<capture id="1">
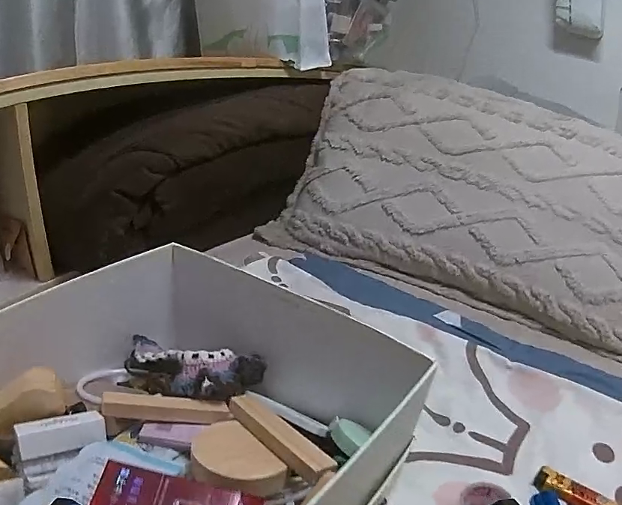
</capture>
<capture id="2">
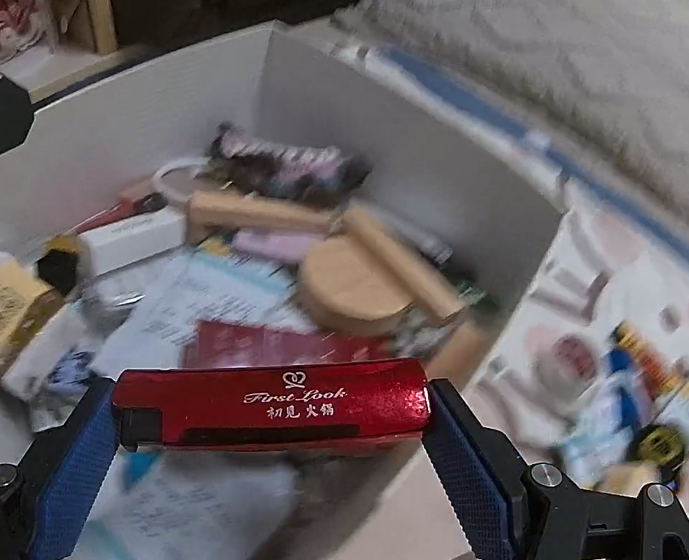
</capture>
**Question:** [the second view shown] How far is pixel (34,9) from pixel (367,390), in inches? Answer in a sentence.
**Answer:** It comes to 23.3 in.

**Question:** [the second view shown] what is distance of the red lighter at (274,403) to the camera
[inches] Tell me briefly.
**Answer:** Somewhere near 4.0 in.

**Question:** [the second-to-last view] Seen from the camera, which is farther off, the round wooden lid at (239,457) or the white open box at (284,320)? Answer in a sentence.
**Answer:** My answer is the white open box.

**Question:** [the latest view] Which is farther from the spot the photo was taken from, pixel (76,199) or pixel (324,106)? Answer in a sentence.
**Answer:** Pixel (324,106) is the farther one.

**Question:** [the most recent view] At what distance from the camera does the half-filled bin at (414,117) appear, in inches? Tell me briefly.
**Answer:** 11.2 in.

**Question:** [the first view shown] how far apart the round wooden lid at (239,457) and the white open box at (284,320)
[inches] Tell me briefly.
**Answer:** ~4.8 in

